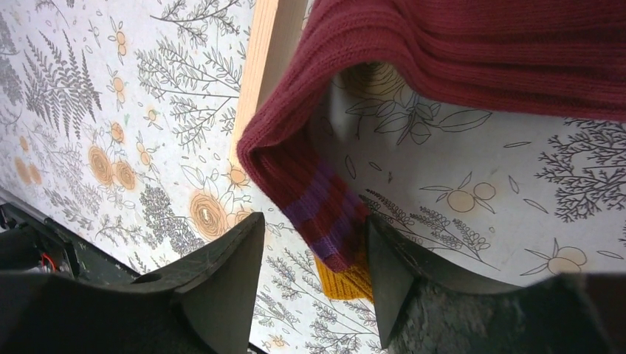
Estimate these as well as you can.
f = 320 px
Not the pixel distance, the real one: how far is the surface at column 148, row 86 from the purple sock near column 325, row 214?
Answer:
17.7 cm
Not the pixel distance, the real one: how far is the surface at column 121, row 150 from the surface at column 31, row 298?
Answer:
28.5 cm
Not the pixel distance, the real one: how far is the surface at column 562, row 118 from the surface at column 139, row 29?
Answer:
24.8 cm
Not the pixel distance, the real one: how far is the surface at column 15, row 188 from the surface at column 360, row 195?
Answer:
54.2 cm
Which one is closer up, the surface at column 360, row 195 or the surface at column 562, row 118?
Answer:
the surface at column 562, row 118
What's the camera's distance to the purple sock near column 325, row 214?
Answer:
13.8 cm
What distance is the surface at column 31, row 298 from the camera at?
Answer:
3.3 cm
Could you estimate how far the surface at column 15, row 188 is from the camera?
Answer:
45.7 cm
